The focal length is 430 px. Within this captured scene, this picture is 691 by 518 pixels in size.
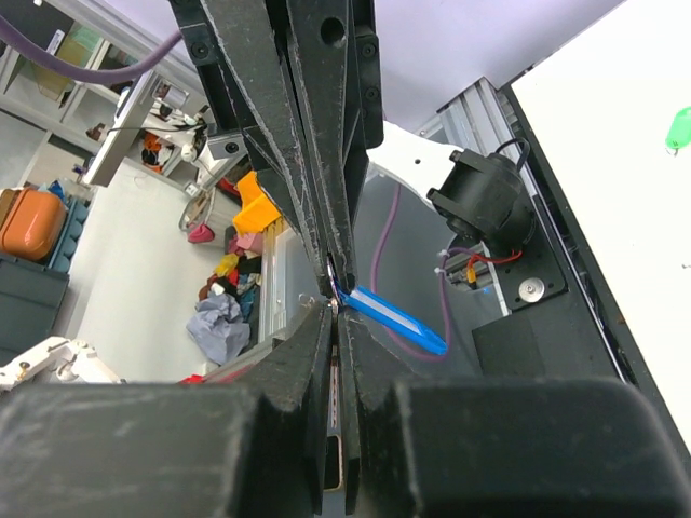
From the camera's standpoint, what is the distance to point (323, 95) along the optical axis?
13.4 cm

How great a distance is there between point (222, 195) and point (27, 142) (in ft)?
3.772

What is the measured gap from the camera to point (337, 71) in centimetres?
13.4

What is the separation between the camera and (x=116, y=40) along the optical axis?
1.883 ft

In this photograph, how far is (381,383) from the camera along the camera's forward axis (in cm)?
7.8

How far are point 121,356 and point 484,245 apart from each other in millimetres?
2075

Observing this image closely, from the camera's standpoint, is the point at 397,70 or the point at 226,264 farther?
the point at 226,264

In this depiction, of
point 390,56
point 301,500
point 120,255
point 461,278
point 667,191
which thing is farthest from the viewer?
point 120,255

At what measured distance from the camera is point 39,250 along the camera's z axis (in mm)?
1982

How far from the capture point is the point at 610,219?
1.511 feet

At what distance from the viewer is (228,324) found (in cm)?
236.9

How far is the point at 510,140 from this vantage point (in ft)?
1.916

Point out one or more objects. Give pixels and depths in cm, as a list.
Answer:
- similar bright green plastic tag (678,127): 44.1 cm

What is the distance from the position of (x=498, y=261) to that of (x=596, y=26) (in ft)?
1.160

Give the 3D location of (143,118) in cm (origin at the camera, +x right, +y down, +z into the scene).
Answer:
(-38.7, -26.9, 81.5)

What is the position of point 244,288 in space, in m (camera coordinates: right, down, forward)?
(-0.581, 0.183, 2.505)

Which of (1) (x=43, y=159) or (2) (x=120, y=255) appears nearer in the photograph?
(2) (x=120, y=255)

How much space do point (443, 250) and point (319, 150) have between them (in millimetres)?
491
